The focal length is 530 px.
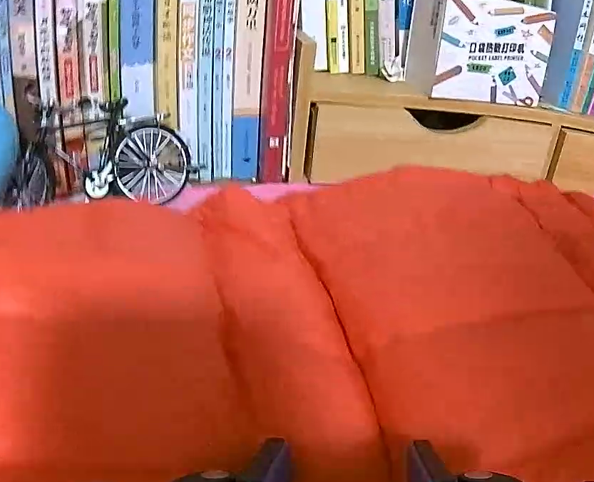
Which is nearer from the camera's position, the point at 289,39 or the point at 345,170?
the point at 289,39

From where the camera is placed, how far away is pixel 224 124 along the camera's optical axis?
17.13 inches

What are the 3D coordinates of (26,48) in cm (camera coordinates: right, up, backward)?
(-20.8, 15.4, -35.3)

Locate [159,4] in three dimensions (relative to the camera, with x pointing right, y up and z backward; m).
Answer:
(-0.110, 0.189, -0.382)

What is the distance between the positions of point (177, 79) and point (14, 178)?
0.487 feet

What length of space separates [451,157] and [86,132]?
302 mm

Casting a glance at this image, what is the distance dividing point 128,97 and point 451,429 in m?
0.365

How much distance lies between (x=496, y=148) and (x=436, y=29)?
123 mm

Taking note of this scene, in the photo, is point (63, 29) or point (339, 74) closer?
point (63, 29)

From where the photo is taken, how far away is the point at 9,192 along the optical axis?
360 millimetres

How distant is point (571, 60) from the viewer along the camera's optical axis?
1.458ft

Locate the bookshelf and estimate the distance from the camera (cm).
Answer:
(183, 43), 39.5 cm

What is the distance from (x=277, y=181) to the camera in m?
0.434

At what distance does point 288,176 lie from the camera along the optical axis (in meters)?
0.432

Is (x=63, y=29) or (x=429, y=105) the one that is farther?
(x=429, y=105)

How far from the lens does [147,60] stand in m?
0.403

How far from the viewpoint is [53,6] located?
346 mm

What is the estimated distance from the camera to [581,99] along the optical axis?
0.460 m

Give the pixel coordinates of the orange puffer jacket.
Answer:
[283,328]
